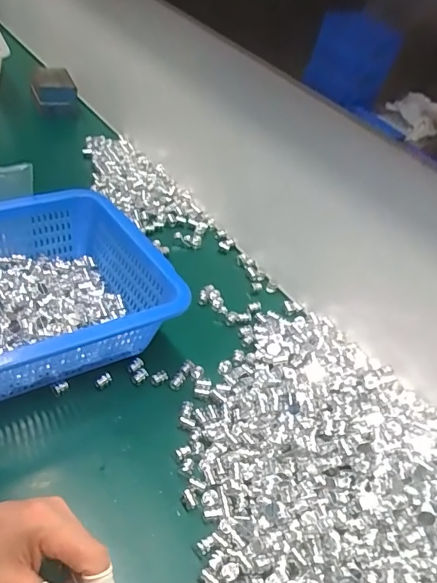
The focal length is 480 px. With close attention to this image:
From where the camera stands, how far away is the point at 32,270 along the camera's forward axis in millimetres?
546

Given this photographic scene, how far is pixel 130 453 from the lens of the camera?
1.436 ft

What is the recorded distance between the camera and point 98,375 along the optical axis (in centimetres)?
48.4

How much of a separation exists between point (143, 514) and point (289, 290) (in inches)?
15.15

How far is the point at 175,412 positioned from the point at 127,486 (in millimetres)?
98

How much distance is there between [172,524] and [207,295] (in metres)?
0.313

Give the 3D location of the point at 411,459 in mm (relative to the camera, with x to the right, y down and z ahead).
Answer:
(171, 153, 436)

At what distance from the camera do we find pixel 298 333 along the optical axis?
1.930ft

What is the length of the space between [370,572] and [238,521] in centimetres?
11.0

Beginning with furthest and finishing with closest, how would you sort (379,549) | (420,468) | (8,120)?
1. (8,120)
2. (420,468)
3. (379,549)

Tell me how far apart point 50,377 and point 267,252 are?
380 mm

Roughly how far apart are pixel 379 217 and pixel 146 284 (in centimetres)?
27.9

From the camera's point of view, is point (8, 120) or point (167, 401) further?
point (8, 120)

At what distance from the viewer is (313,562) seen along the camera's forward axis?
363 mm

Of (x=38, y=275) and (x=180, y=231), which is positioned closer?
(x=38, y=275)

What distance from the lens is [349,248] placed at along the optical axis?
0.644 metres

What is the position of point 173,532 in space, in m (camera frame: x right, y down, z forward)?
(-0.038, 0.209, 0.384)

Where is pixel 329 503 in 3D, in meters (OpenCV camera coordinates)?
(0.096, 0.183, 0.403)

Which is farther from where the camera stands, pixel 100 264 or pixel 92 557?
pixel 100 264

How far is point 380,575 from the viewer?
0.366 m

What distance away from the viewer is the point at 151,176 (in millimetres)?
820

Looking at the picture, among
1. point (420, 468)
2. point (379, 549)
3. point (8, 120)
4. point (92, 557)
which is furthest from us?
point (8, 120)

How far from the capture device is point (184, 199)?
796 millimetres
